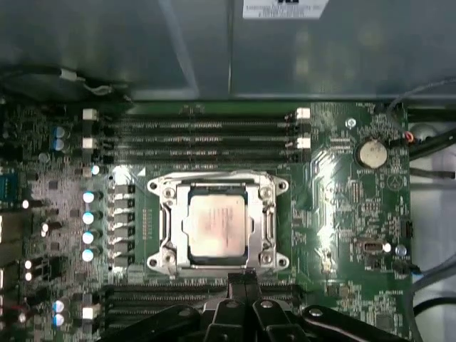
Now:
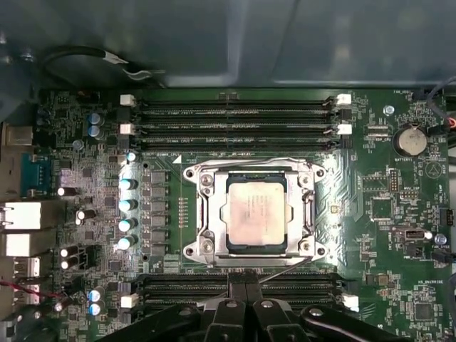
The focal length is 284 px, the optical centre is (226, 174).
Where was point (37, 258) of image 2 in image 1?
[1, 270]
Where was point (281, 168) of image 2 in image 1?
[242, 181]
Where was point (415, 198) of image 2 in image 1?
[377, 210]
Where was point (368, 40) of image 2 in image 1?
[315, 59]
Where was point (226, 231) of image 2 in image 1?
[187, 243]
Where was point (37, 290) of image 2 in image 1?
[1, 301]
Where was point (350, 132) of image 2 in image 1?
[309, 145]
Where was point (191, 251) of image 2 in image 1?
[155, 262]
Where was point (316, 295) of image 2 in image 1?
hidden
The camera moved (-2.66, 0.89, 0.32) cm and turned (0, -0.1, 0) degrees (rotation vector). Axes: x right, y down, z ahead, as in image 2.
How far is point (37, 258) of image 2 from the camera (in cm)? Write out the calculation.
Same point in image 1: (1, 270)
Lens distortion: small
With the camera's turn undone = (1, 270) rotated by (0, 0.1, 0) degrees = (2, 270)
Shift in x = 2 − 37 = -35 px
Pixels from centre = 2 − 226 = -224 px
Depth = (focal length × move right − pixels from centre × move ahead) ÷ shift = (284 × (-2.66) − (-224) × 0.32) ÷ (-35) = (-755.44 − (-71.68)) ÷ (-35) = -683.76 ÷ (-35) = 19.5 cm
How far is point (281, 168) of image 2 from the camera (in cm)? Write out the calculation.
Same point in image 1: (242, 181)
Lens distortion: small
With the camera's turn undone = (242, 181) rotated by (0, 0.1, 0) degrees = (242, 181)
Shift in x = 242 − 281 = -39 px
Pixels from centre = 242 − 226 = 16 px
Depth = (focal length × move right − pixels from centre × move ahead) ÷ shift = (284 × (-2.66) − 16 × 0.32) ÷ (-39) = (-755.44 − 5.12) ÷ (-39) = -760.56 ÷ (-39) = 19.5 cm
